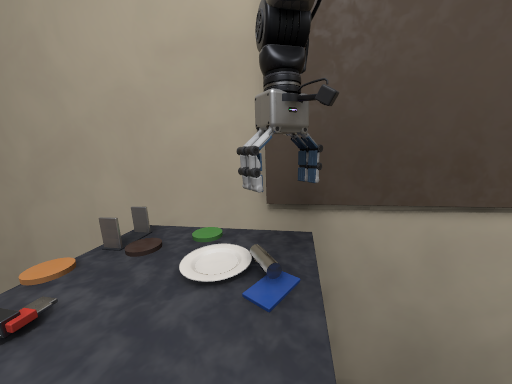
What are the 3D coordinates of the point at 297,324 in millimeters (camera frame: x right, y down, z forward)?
(60, 193, 300)

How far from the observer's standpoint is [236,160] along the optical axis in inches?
28.38

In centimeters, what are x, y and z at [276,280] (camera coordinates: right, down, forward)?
(3.9, 16.8, 39.0)

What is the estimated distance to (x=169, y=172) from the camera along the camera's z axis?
783 mm

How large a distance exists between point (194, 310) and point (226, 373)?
0.118 m

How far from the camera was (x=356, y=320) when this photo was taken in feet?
2.458

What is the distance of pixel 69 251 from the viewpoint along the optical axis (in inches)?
38.23

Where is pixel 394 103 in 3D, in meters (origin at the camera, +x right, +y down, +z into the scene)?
(0.388, -0.248, 0.576)

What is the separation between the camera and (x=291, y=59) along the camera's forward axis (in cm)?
31.3

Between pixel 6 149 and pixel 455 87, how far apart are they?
1692mm

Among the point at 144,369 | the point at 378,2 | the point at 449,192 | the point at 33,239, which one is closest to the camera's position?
the point at 144,369

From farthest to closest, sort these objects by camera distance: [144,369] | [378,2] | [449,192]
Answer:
1. [449,192]
2. [378,2]
3. [144,369]

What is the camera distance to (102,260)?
50.6 cm

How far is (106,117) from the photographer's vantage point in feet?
2.594

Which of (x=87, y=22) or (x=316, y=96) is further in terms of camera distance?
(x=87, y=22)

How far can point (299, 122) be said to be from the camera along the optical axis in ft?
1.141

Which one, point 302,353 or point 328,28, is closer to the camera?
point 302,353

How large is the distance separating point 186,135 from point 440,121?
775mm

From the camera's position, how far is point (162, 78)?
2.350ft

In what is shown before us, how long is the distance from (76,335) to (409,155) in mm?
823

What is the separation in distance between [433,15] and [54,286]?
1.069 m

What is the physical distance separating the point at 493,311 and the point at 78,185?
1.582 meters
